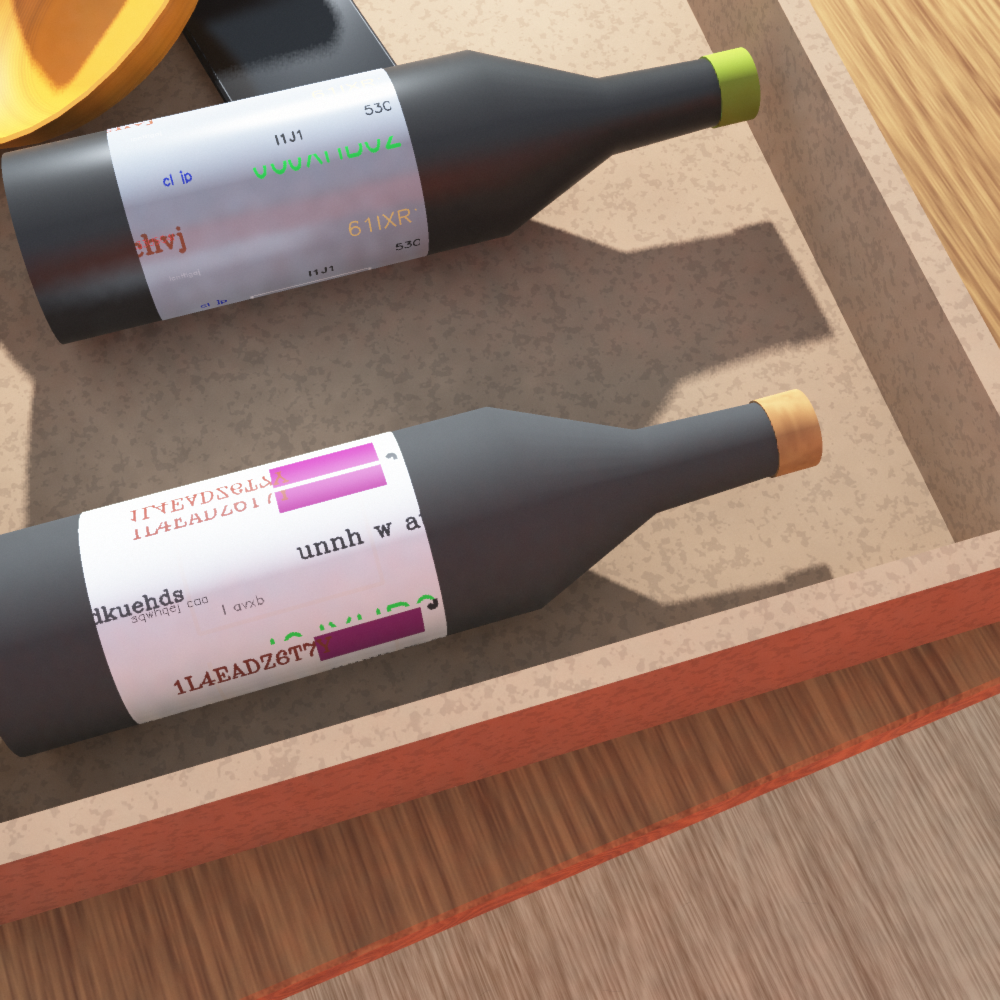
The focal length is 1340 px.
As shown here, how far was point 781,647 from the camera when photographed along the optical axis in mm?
450

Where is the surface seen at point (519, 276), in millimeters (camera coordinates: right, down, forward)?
(8, -96, 576)

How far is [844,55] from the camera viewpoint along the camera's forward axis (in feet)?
2.091

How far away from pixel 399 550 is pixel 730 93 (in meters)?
0.251

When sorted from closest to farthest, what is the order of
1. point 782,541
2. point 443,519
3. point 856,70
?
point 443,519, point 782,541, point 856,70

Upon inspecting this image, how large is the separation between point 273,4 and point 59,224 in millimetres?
199

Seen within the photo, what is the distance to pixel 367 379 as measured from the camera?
55.3 centimetres

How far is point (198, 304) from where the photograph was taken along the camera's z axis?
1.732 feet

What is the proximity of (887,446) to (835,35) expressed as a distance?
224 millimetres

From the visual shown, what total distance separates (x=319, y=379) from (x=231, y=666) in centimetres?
15.2

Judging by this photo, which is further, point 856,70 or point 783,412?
point 856,70

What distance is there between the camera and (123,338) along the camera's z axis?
56.0 cm

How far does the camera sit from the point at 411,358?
558 millimetres

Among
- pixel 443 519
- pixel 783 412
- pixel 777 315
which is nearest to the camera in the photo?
pixel 443 519

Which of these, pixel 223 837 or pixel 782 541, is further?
pixel 782 541

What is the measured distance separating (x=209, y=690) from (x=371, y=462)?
0.094m

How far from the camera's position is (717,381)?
0.556 metres

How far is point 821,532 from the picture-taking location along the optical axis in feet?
1.729

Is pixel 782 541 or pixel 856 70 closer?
pixel 782 541

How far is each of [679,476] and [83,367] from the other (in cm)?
25.2

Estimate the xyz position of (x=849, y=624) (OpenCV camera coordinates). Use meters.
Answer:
(0.117, 0.042, 0.450)

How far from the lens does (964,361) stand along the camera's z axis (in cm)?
48.2

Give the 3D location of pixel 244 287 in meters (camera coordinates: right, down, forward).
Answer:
(-0.100, -0.083, 0.526)
